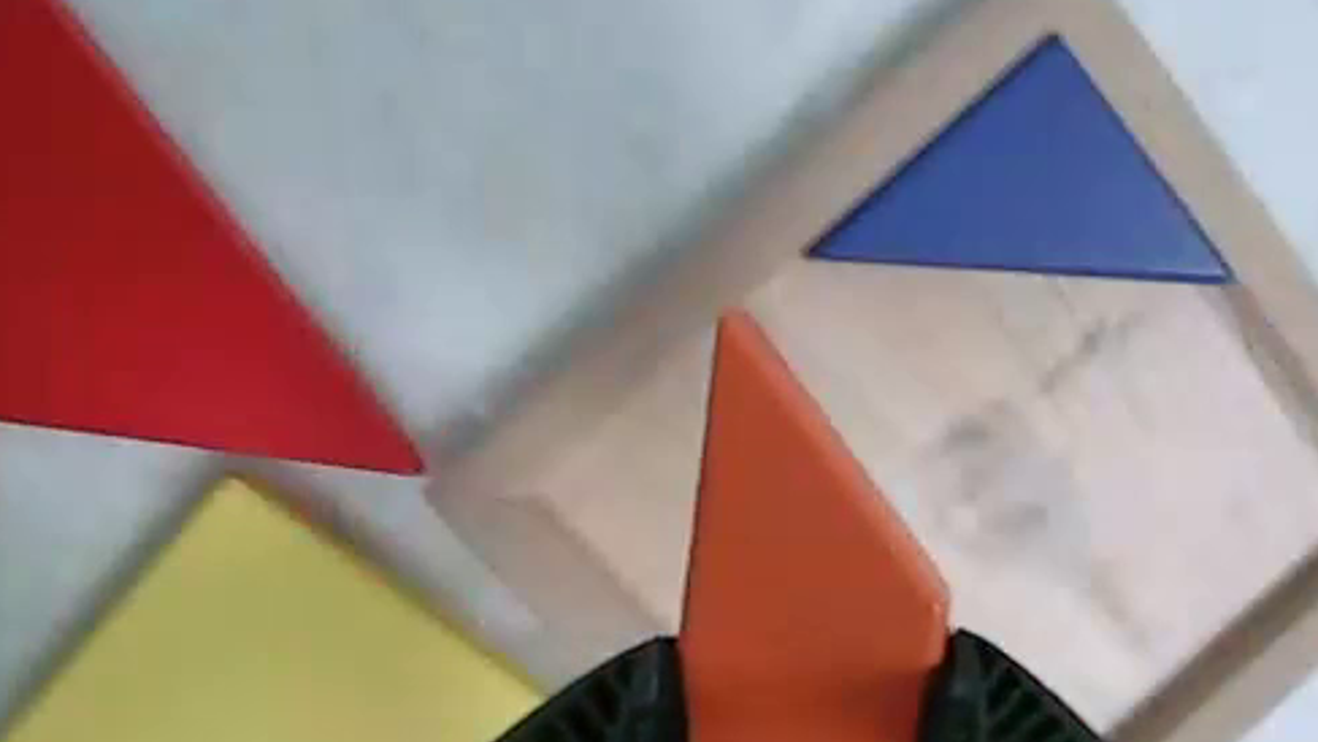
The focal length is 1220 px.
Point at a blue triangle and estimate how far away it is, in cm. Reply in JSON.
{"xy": [1035, 188], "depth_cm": 18.2}
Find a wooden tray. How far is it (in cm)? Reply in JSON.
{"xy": [1278, 288], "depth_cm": 19.5}
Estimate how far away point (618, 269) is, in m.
0.182
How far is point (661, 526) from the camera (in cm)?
18.8
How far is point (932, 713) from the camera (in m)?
0.119
